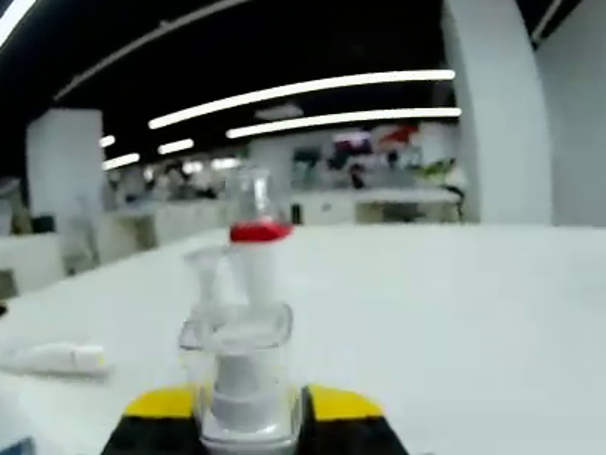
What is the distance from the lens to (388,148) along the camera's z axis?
4236mm

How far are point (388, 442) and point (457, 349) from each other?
0.234 metres

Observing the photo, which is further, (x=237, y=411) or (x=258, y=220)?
(x=258, y=220)

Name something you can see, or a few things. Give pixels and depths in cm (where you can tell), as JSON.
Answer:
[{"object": "white tube", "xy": [55, 359], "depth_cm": 21.2}, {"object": "clear pump bottle", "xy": [205, 288]}, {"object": "red band", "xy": [260, 233]}, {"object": "white table", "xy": [497, 341], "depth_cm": 25.7}]

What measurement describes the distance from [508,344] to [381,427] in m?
0.260

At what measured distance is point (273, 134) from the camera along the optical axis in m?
4.564

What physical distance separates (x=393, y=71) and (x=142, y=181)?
3798mm

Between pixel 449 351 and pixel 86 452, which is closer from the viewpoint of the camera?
pixel 86 452

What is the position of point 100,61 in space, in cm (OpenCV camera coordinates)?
(-230.1, -206.2, 280.7)

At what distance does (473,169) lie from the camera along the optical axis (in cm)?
246.1

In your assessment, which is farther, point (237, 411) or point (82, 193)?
point (82, 193)

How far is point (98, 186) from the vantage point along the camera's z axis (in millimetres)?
3668

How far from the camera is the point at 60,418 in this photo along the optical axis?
0.158 metres

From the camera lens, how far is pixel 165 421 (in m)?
0.070

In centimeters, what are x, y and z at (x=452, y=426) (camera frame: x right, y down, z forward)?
(10.7, 12.9, 16.6)

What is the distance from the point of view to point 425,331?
0.296 m

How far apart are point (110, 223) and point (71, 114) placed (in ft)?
6.297

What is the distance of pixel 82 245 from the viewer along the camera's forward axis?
2765mm
